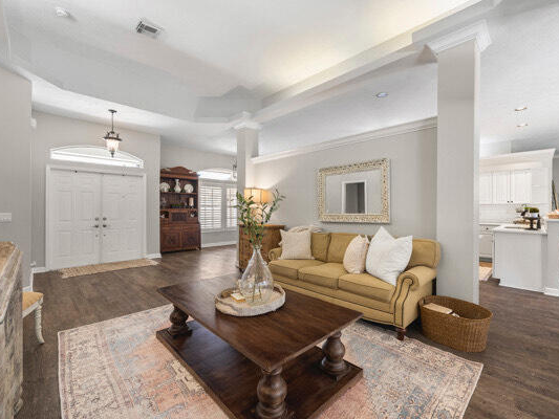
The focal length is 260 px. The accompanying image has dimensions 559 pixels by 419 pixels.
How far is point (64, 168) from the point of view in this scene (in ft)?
17.5

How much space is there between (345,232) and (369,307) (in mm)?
1462

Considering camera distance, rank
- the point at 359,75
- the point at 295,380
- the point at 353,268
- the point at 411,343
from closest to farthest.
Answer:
the point at 295,380 → the point at 411,343 → the point at 353,268 → the point at 359,75

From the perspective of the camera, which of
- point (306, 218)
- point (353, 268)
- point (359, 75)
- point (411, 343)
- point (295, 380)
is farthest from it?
point (306, 218)

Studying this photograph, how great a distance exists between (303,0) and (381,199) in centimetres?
242

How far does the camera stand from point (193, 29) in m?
3.24

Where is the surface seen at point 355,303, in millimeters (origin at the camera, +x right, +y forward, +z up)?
(781, 2637, -960)

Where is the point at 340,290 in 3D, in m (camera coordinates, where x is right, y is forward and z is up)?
(0.66, 2.76, -0.87)

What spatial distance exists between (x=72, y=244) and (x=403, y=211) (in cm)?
613

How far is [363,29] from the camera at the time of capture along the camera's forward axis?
3056mm

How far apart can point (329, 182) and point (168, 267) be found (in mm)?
3664

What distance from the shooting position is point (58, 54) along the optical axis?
3877 millimetres

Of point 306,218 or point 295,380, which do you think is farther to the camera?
point 306,218

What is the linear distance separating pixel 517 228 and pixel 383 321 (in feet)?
10.6

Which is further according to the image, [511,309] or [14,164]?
[14,164]

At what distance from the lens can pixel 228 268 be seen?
5320 mm

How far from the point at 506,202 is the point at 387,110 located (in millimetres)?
4042

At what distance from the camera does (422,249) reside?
2.70m

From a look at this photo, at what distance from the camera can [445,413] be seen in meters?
1.49

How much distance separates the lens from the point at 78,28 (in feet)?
11.2

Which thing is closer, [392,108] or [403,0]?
[403,0]

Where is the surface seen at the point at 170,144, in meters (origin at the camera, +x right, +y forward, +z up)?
(-2.92, 7.26, 1.78)

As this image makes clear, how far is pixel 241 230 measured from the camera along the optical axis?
508 centimetres
